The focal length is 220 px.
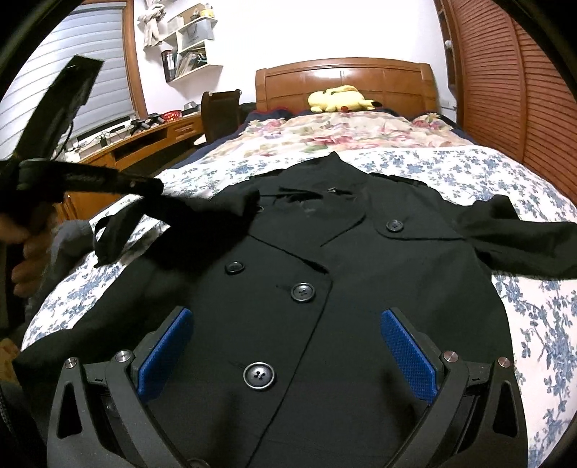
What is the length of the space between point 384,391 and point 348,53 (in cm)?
197.7

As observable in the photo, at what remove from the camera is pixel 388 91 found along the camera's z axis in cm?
126.6

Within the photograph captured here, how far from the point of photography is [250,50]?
1406 mm

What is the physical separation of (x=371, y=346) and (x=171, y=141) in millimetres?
1647

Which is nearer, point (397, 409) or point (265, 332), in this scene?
point (397, 409)

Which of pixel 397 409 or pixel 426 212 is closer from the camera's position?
pixel 397 409

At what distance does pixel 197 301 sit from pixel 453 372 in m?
0.205

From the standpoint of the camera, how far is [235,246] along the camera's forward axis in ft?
0.868

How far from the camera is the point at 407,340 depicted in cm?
7.7

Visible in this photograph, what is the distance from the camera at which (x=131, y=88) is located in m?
1.235

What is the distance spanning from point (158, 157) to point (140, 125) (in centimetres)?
32.3

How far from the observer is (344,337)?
14.8 cm

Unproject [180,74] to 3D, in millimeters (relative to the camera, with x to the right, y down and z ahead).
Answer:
(-950, -1513, 1488)

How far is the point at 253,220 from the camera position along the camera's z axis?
30.6 cm

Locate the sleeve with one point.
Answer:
[202, 212]

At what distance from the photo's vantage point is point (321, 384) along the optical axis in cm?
12.1

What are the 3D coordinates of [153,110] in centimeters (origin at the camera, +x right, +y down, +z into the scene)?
(-120.1, -117.8, 155.0)

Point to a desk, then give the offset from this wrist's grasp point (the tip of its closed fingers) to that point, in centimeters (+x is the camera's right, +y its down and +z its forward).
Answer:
[144,140], offset (-90.7, -67.2, 101.7)
